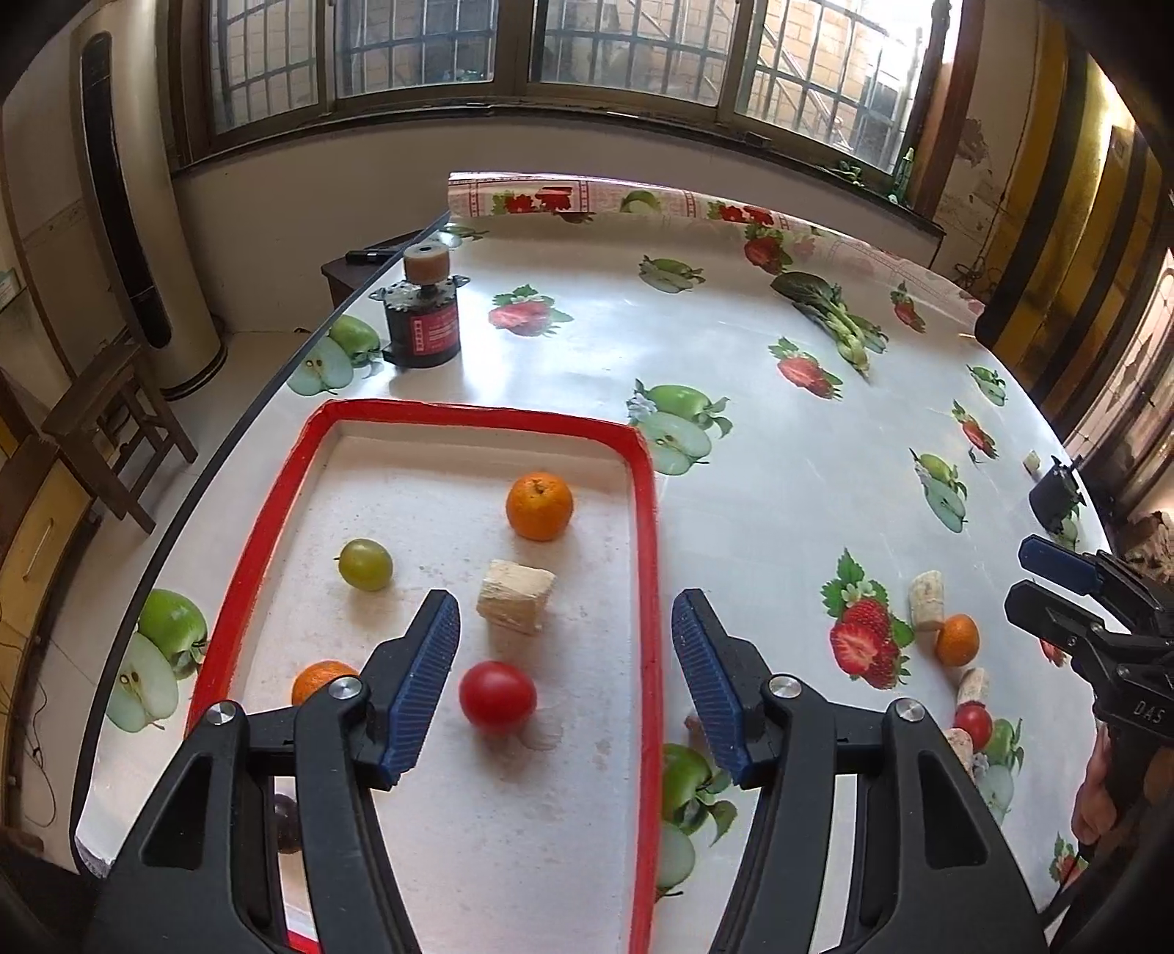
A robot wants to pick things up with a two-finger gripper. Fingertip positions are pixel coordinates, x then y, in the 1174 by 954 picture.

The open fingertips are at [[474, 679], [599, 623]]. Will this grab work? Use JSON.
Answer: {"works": false, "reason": "slips"}

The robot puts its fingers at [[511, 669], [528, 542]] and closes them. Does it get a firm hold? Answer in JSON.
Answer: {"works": false, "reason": "blocked"}

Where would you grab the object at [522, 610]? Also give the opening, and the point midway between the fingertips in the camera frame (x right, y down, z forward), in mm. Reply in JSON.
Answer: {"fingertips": [[464, 591], [569, 618]], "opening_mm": 52, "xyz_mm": [-23, 59, 210]}

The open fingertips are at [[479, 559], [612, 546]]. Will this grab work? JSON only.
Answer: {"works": false, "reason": "slips"}

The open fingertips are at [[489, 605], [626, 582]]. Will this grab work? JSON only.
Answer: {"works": false, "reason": "misses"}

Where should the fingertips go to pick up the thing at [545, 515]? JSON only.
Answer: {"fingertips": [[501, 481], [591, 545]]}

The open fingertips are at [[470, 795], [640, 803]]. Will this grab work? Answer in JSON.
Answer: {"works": false, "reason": "misses"}

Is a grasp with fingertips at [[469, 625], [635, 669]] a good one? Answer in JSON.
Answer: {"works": false, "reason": "misses"}

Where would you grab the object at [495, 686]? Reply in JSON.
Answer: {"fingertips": [[440, 715], [558, 688]]}

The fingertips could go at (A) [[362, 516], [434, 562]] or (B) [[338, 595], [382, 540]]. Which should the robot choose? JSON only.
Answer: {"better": "B", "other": "misses"}

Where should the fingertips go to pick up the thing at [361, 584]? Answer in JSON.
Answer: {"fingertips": [[332, 598], [409, 550]]}

